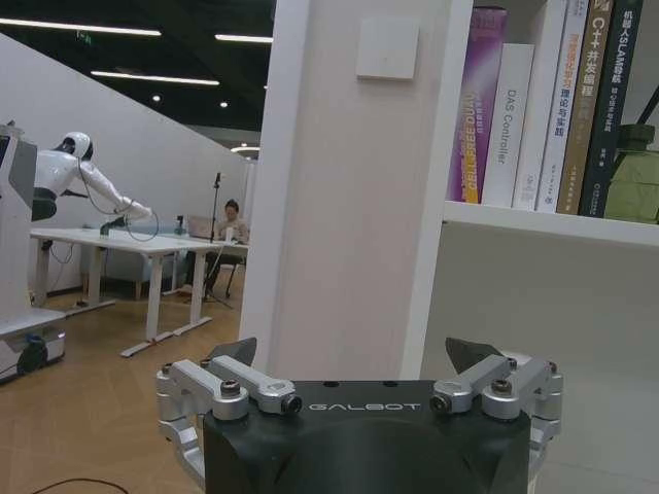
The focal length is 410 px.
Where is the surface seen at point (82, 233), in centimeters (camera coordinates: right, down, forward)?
(-194.0, -14.8, 315.0)

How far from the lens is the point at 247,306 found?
2.151 feet

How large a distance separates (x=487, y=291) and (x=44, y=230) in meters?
3.400

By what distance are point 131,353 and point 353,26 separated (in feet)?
8.793

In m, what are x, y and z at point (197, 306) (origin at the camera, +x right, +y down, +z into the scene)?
(-1.158, 0.474, 3.517)

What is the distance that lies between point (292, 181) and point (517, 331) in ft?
1.339

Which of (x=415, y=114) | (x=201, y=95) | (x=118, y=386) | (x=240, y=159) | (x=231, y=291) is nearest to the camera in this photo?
(x=415, y=114)

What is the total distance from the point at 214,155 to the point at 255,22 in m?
1.961

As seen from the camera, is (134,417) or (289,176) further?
(134,417)

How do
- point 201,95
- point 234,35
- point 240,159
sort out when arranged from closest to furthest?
point 234,35
point 201,95
point 240,159

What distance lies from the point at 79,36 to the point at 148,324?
5.662 meters

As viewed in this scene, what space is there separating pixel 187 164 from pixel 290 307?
17.929ft

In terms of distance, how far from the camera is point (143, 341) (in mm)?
2988

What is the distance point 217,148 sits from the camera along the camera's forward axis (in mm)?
6303

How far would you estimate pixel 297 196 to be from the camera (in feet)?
2.103

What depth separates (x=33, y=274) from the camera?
321.2 cm

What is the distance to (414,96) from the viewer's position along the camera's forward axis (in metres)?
0.607

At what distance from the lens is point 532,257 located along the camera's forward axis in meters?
0.581

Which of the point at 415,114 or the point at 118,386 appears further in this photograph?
the point at 118,386

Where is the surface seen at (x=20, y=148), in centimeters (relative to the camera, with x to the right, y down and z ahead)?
(-158.3, -52.8, 204.8)

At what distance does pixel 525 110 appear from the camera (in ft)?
1.329

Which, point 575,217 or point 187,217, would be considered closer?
point 575,217

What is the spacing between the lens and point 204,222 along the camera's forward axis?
14.188 feet
